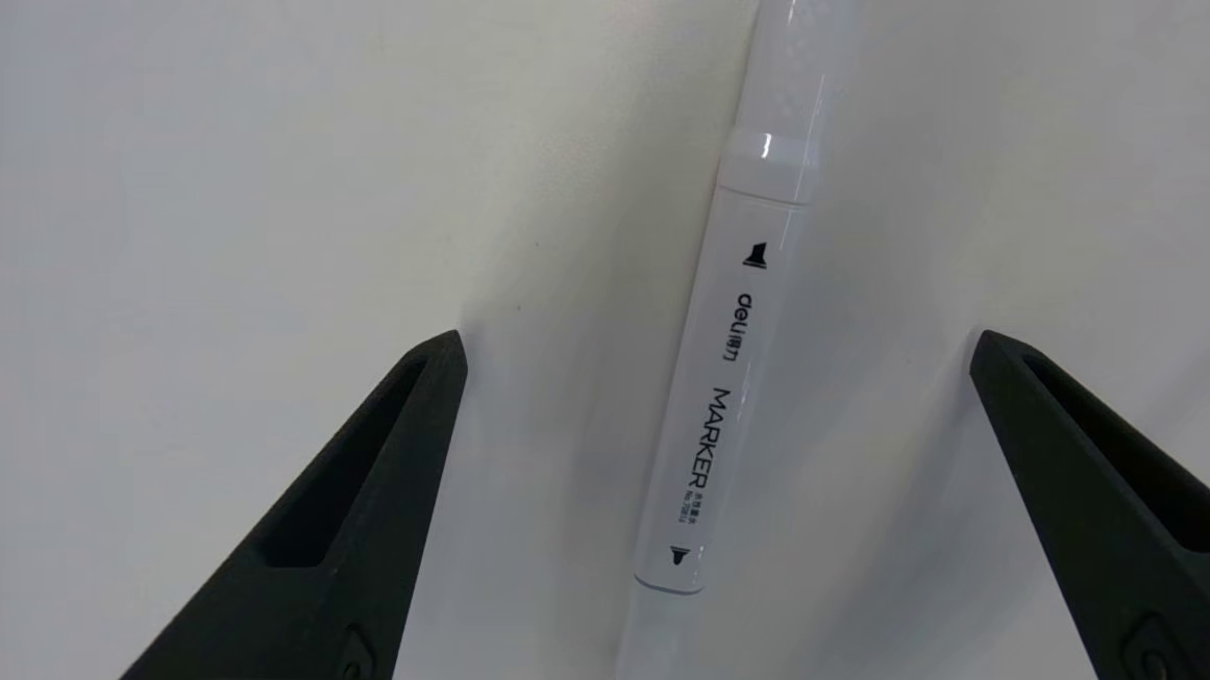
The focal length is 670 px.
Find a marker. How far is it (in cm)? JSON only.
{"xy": [743, 227], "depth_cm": 11.0}
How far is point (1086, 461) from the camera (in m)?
0.087
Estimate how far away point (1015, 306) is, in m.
0.123
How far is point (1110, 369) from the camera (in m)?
0.127
